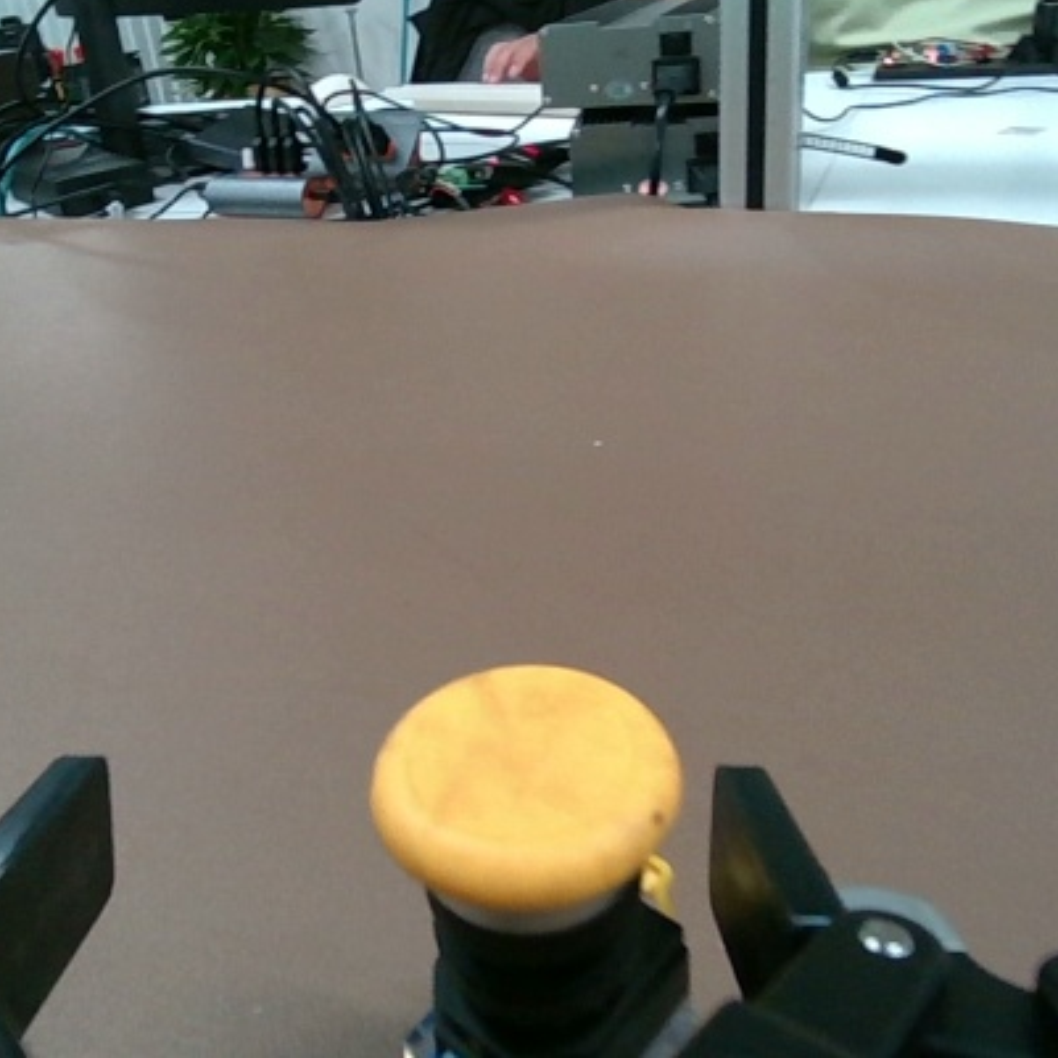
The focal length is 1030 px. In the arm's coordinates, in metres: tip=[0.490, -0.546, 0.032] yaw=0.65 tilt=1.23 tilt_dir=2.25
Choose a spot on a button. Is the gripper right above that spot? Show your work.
Button: pixel (529, 811)
Where the gripper would land: (439, 979)
Gap right in the picture ≈ 0.019 m
Gap up in the picture ≈ -0.035 m (measured in the arm's xy plane; from this camera angle, the point appears above the landing spot)
Picture right, in the arm's axes = (cos(yaw), sin(yaw)) = (cos(0.65), sin(0.65)) = (0.796, 0.605)
Picture up, in the arm's axes = (-sin(yaw), cos(yaw)) = (-0.605, 0.796)
Move = gap right × picture right + gap up × picture up = 0.019 × (0.796, 0.605) + (-0.035) × (-0.605, 0.796) = (0.036, -0.016) m
Goal = tip + move = (0.490, -0.546) + (0.036, -0.016) = (0.526, -0.562) m
Length of the move = √(0.036² + (-0.016)²) = 0.039 m
Lined up (within 0.02 m)? 0.039 ≥ 0.02, so no
